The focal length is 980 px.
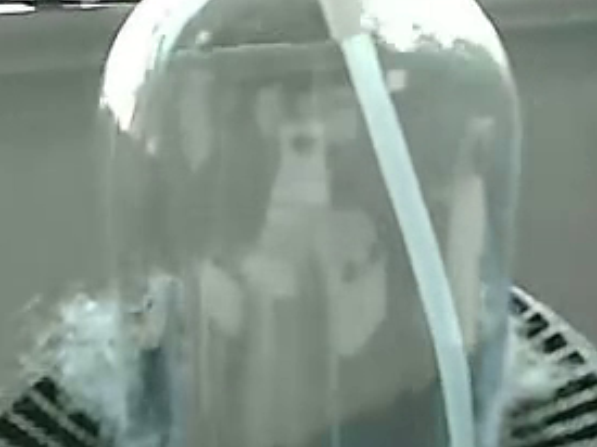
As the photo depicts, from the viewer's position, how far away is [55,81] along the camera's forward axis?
18.90 inches

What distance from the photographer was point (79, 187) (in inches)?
19.53

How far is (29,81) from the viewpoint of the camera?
1.551ft

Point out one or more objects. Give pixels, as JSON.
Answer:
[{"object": "bottle", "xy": [298, 307]}]

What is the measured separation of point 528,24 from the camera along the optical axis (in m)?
0.63

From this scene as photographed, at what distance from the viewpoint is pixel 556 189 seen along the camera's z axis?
26.69 inches

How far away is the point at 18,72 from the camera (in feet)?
1.46

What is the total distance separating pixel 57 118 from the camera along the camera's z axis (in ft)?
1.59

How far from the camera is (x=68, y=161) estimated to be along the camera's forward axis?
0.49 m
